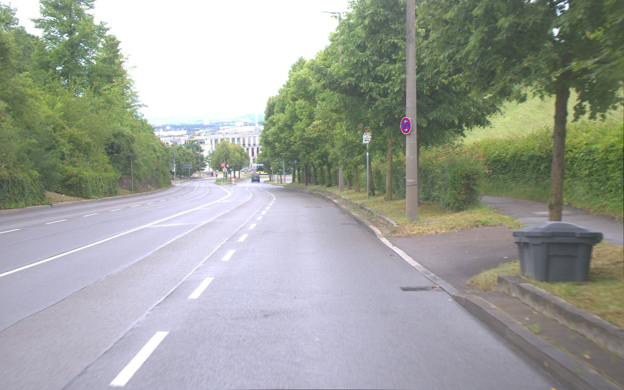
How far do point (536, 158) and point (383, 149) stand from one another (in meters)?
9.04

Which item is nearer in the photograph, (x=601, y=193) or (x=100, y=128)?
(x=601, y=193)

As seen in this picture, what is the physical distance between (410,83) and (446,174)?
2.67m

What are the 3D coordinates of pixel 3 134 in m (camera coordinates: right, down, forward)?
(-12.10, -2.20, 43.94)

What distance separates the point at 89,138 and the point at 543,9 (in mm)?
50585

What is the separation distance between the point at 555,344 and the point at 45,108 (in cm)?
5354

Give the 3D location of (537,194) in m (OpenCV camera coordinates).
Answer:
(7.36, 0.11, 36.03)

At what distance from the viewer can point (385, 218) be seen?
33932 millimetres

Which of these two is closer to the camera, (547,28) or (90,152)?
(547,28)

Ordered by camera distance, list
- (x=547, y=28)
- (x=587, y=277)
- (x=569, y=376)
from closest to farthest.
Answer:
(x=569, y=376), (x=587, y=277), (x=547, y=28)

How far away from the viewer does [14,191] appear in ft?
145

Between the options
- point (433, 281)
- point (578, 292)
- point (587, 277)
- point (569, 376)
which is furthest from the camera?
point (433, 281)

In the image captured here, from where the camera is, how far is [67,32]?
7874 cm

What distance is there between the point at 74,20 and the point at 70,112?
13.9 m

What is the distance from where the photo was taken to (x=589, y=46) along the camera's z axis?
46.7 ft

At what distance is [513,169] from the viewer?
135 ft

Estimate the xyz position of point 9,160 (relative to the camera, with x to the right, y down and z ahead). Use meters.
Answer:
(-11.78, -1.19, 43.73)

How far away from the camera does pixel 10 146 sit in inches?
1737

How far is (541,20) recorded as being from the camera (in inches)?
549

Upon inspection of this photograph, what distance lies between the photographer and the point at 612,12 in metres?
13.1

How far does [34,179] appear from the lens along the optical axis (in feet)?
157

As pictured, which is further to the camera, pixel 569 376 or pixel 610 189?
pixel 610 189

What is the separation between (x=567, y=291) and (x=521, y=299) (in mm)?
1400
